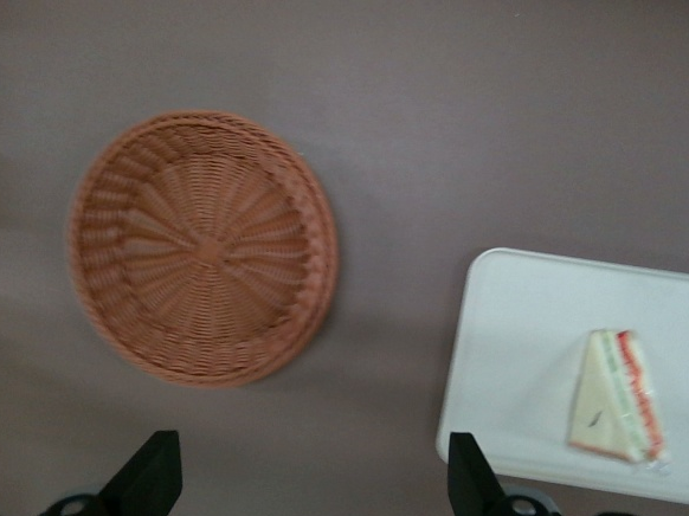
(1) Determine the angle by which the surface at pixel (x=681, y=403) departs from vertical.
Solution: about 90 degrees
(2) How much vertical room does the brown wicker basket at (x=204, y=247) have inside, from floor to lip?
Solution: about 0.044 metres
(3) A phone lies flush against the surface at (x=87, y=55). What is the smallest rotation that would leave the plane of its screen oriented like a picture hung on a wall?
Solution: about 90 degrees
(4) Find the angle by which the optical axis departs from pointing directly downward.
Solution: about 6 degrees
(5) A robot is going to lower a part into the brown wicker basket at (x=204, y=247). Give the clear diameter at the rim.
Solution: about 0.273 metres
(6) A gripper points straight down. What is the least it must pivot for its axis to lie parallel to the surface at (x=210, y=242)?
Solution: about 89 degrees
